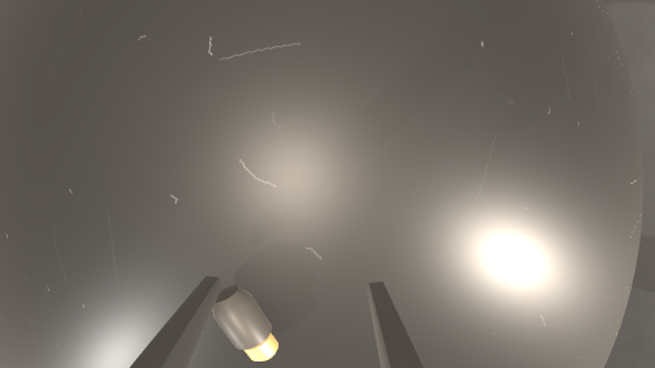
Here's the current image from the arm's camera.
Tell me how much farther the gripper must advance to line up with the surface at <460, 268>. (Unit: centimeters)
Estimated 2.4 centimeters.

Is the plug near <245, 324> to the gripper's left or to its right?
Looks like left.

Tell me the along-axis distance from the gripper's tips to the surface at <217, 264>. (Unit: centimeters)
Approx. 1.4 centimeters.

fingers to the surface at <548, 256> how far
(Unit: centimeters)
It measures 18.5 centimeters.

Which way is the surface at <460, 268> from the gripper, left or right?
Right!

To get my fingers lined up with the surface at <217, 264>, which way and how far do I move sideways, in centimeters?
Should be 4.0 centimeters to the left.

